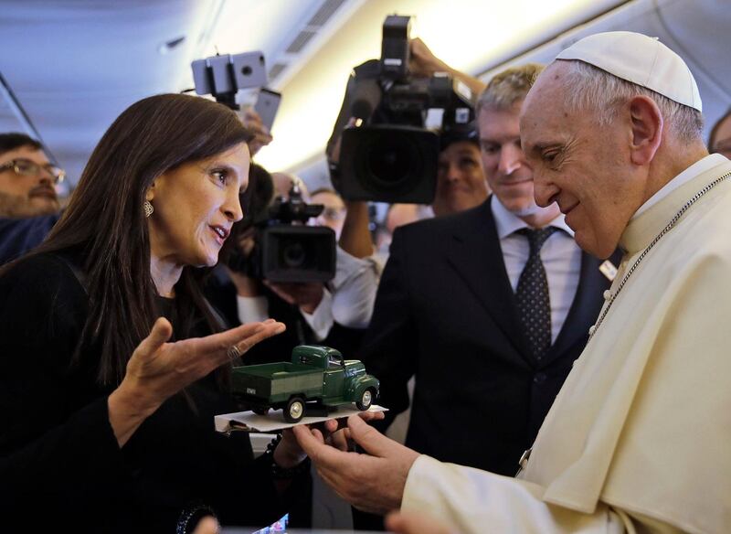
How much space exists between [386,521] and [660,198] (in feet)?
3.12

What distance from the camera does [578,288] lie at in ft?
8.69

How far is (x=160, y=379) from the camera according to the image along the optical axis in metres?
1.41

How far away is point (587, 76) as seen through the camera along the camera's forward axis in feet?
5.96

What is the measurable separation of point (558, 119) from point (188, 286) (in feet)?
3.69

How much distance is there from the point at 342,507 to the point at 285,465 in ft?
3.21

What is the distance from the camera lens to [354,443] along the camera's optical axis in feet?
6.57

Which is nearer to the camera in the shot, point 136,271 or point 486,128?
point 136,271

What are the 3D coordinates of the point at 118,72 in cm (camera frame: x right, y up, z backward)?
(-212, 167, -679)

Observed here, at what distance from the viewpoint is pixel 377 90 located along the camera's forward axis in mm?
3219

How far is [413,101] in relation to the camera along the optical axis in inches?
126

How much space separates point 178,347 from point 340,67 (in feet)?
18.5

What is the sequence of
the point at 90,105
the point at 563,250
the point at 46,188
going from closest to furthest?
the point at 563,250 → the point at 46,188 → the point at 90,105

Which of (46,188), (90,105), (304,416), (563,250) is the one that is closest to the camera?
(304,416)

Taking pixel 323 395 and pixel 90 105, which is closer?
pixel 323 395

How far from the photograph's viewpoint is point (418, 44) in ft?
11.2

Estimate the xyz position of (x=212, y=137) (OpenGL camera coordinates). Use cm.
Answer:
(-39, 33, -200)

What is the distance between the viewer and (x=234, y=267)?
136 inches

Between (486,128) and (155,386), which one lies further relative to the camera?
(486,128)

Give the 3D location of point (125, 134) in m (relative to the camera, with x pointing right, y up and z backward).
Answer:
(-0.59, 0.33, -1.96)

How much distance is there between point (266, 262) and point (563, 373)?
1.21 metres

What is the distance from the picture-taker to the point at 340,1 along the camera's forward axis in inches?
207

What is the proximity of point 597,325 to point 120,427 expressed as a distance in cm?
117
